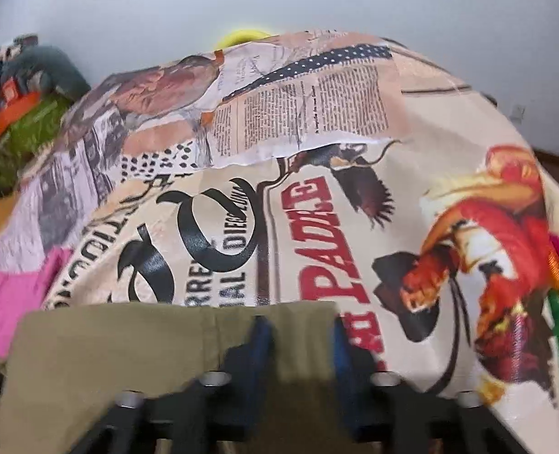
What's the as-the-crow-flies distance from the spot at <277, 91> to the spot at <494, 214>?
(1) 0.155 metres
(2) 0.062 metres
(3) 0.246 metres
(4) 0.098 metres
(3) 0.246 metres
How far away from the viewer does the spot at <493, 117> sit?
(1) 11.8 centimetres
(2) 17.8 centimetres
(2) 17.8 centimetres
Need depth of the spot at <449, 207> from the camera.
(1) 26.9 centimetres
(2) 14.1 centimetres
(2) 14.1 centimetres
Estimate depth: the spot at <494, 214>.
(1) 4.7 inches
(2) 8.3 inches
(1) 4.7 inches
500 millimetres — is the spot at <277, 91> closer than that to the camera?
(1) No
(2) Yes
(2) Yes
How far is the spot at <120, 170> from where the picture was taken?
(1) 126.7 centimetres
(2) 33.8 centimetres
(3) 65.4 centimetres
(2) 33.8 centimetres
